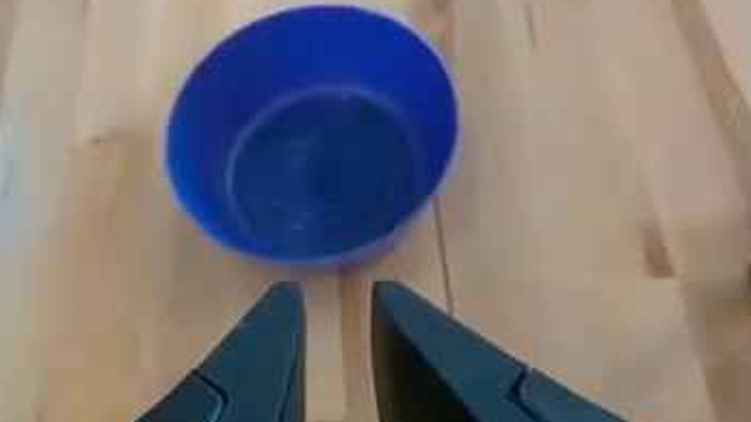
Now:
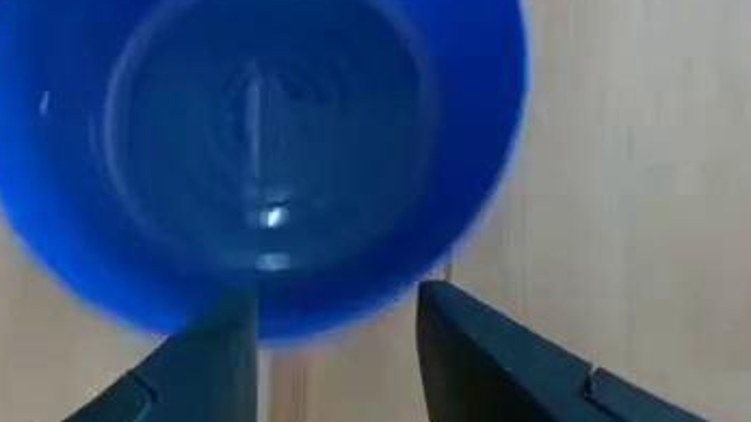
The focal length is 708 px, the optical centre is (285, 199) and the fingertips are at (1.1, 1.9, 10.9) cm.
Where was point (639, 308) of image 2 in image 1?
[556, 247]
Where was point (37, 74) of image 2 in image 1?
[192, 158]
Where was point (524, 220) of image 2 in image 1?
[480, 204]
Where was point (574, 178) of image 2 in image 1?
[506, 180]
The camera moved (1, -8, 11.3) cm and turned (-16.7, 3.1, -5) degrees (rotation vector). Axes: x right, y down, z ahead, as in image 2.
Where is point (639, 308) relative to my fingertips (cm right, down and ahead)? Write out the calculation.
Match in image 1: (556, 247)
Lens distortion: small
Corrected for the turn = (556, 247) rotated by (16.7, -3.1, 5) degrees = (521, 61)
Shift in y = 61 − 308 = -247 px
Pixels from centre = 61 − 199 = -138 px
Depth = (focal length × move down − pixels from centre × move ahead) ÷ shift = (708 × (-8) − (-138) × 11.3) ÷ (-247) = (-5664 − (-1559.4)) ÷ (-247) = -4104.6 ÷ (-247) = 16.6 cm
Right of the camera = (x − centre x) × depth ÷ focal length = (639 − 285) × 16.6 ÷ 708 = 8.3 cm
Down from the camera = (y − centre y) × depth ÷ focal length = (308 − 199) × 16.6 ÷ 708 = 2.6 cm
Offset = (right, down, depth) − fingertips = (8.3, 2.6, 16.6) − (1.1, 1.9, 10.9) = (7.2, 0.7, 5.7) cm
Would the fingertips close on that exact spot? no
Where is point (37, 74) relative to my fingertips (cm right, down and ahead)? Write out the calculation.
Match in image 1: (192, 158)
Lens distortion: small
Corrected for the turn = (192, 158) rotated by (16.7, -3.1, 5) degrees = (159, -71)
Shift in y = -71 − 74 = -145 px
Pixels from centre = -71 − 199 = -270 px
Depth = (focal length × move down − pixels from centre × move ahead) ÷ shift = (708 × (-8) − (-270) × 11.3) ÷ (-145) = (-5664 − (-3051)) ÷ (-145) = -2613 ÷ (-145) = 18.0 cm
Right of the camera = (x − centre x) × depth ÷ focal length = (37 − 285) × 18.0 ÷ 708 = -6.3 cm
Down from the camera = (y − centre y) × depth ÷ focal length = (74 − 199) × 18.0 ÷ 708 = -3.2 cm
Offset = (right, down, depth) − fingertips = (-6.3, -3.2, 18.0) − (1.1, 1.9, 10.9) = (-7.4, -5.1, 7.1) cm
Would the fingertips close on that exact spot? no
